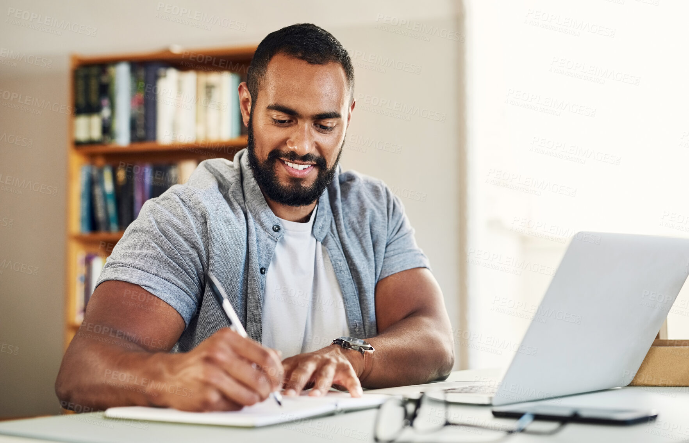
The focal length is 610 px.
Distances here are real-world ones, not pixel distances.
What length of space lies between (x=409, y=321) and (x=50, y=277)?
2129mm

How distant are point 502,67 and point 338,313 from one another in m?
1.64

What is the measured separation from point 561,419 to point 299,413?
29cm

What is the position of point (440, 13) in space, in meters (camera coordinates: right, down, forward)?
(0.43, -0.93, 2.72)

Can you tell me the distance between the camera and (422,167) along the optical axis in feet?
8.84

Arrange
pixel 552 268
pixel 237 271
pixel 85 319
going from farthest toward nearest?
pixel 552 268, pixel 237 271, pixel 85 319

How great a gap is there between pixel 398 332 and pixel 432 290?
0.23 m

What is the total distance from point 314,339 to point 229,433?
0.79 m

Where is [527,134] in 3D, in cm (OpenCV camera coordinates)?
(76, -36, 253)

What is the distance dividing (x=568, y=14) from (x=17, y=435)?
246cm

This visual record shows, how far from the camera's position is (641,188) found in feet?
7.43

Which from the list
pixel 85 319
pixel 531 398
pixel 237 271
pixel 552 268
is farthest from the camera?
pixel 552 268

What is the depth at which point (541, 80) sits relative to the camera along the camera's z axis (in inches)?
99.2

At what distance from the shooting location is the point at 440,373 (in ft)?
4.22

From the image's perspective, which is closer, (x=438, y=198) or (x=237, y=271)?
(x=237, y=271)

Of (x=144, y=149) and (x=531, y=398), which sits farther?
(x=144, y=149)

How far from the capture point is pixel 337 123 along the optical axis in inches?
57.2

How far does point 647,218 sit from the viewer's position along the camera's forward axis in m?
2.24

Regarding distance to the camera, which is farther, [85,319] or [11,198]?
[11,198]

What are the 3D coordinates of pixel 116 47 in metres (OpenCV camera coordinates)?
(-1.12, -0.85, 2.98)

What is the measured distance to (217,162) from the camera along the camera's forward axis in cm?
148

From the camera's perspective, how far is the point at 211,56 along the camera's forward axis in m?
2.68

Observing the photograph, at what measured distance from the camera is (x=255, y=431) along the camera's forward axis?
24.6 inches
